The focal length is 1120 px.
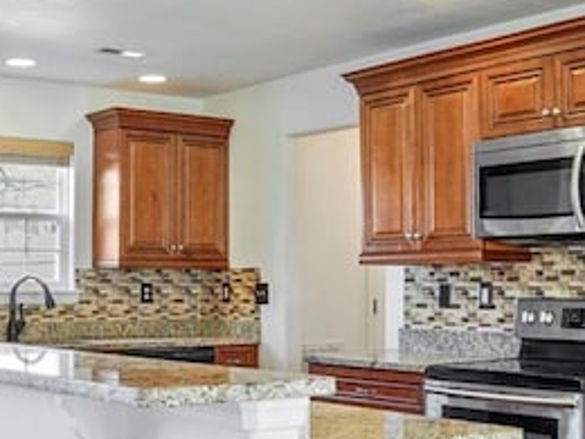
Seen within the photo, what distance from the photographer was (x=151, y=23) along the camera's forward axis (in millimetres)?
4976

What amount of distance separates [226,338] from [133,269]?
752 mm

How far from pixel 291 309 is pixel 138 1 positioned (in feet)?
7.73

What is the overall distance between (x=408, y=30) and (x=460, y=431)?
3.05m

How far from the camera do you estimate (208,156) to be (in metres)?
6.64

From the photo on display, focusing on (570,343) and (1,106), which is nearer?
(570,343)

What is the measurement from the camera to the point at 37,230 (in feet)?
21.3

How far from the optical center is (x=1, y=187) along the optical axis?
6.39 meters

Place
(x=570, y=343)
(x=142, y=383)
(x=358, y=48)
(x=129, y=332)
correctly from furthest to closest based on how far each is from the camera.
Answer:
(x=129, y=332), (x=358, y=48), (x=570, y=343), (x=142, y=383)

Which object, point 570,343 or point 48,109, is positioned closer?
point 570,343

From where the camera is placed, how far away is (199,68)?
239 inches

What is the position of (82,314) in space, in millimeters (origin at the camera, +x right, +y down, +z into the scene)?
(-1229, 551, 6489)

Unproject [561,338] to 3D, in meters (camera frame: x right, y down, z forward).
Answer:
(1.11, 0.50, 4.66)

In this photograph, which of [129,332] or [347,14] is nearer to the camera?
[347,14]

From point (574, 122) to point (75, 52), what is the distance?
2547 millimetres

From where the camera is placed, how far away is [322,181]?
676 cm

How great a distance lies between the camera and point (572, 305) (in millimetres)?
4623

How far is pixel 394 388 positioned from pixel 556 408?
0.95 meters

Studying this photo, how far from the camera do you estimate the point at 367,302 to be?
23.5ft

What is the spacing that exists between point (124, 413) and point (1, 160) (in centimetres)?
438

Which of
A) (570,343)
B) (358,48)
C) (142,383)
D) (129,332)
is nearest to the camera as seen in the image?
(142,383)

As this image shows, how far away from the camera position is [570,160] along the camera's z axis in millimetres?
4262

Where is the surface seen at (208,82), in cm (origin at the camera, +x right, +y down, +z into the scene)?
(-48, -78, 648)
